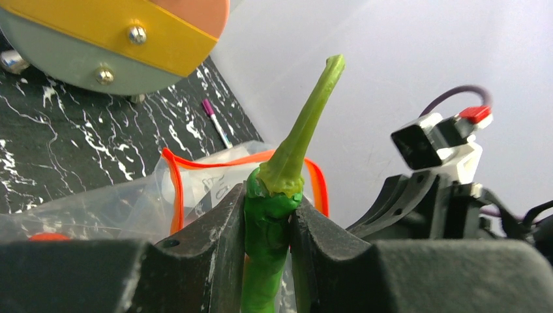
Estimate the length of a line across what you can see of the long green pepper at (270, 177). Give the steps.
True size ≈ 2.1 cm
Edges: (252, 172), (303, 187)
Apparent size = √((303 − 252)² + (187 − 172)²) = 53 px
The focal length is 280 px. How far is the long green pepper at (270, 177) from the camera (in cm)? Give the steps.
Distance from the camera = focal length × true size ÷ apparent size = 280 × 2.1 ÷ 53 = 11.1 cm
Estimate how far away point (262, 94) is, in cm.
77.2
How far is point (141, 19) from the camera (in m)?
0.32
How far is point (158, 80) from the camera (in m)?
0.41
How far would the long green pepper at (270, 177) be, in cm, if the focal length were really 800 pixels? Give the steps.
Distance from the camera = focal length × true size ÷ apparent size = 800 × 2.1 ÷ 53 = 31.7 cm
